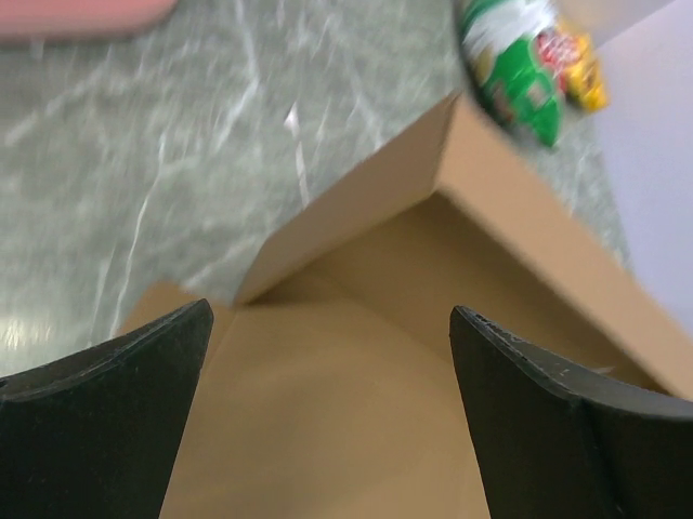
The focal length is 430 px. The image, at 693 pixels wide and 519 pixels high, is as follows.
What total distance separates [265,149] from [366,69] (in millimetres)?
164

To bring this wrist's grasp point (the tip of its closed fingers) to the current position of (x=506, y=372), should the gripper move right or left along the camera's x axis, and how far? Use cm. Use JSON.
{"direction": "right", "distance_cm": 4.3}

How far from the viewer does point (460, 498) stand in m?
0.362

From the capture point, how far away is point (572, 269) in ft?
0.629

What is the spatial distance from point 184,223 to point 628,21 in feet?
2.677

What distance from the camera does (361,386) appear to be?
0.333 metres

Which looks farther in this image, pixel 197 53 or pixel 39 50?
pixel 197 53

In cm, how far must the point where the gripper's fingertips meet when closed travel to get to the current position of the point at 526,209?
10.1

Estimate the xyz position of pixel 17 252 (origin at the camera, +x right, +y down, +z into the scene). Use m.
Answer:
(-0.180, -0.005, 0.230)

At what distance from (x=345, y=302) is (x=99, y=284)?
0.575ft

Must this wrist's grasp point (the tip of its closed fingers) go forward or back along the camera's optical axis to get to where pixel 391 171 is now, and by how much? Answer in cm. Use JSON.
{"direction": "forward", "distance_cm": 4.1}

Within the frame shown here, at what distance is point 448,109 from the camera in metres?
0.180

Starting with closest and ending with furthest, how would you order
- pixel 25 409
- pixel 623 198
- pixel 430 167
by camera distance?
pixel 25 409 < pixel 430 167 < pixel 623 198

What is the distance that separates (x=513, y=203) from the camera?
179 mm

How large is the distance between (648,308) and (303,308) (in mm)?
218

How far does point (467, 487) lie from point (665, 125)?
656mm

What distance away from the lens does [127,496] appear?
0.312 feet

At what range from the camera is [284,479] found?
282mm

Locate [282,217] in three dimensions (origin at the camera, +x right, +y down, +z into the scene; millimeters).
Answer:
(-49, -35, 330)

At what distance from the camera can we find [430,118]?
18.9cm

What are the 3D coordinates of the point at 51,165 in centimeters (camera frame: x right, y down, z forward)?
(-17.5, -5.7, 24.9)

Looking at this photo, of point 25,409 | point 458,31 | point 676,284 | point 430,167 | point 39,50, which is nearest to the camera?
point 25,409

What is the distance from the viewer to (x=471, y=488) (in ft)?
1.223

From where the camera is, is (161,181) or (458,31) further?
(458,31)

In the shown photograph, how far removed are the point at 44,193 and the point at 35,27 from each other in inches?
3.78

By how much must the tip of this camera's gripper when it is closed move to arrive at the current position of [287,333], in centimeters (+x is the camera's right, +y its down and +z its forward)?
(-3.6, 3.4, 16.0)

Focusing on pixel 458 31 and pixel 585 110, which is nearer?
pixel 458 31
